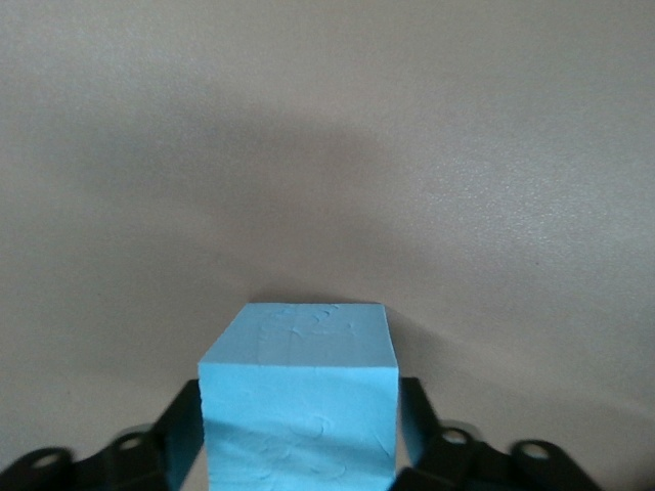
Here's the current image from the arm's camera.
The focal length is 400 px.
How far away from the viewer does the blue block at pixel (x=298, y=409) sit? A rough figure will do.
Around 12 cm.
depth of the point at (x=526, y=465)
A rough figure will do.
Around 10 cm.
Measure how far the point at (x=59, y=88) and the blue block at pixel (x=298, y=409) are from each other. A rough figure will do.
Around 16 cm.
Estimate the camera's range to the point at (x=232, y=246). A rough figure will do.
Around 17 cm.
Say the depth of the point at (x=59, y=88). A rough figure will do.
Around 16 cm.
